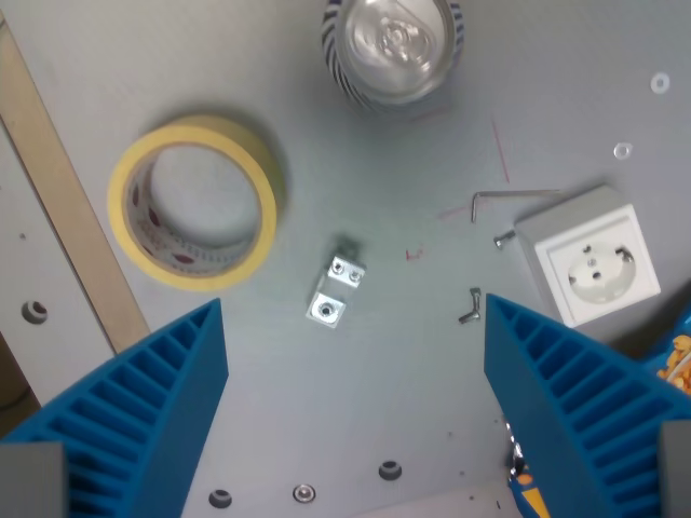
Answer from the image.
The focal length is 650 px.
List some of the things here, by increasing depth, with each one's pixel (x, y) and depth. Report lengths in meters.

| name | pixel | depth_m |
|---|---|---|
| white power socket | [587, 254] | 0.395 |
| white plastic washer | [660, 83] | 0.404 |
| yellow masking tape roll | [163, 255] | 0.406 |
| small metal bracket | [342, 276] | 0.415 |
| white plastic washer | [622, 151] | 0.419 |
| wooden strip | [34, 136] | 0.419 |
| metal screw | [326, 309] | 0.433 |
| metal screw | [303, 493] | 0.509 |

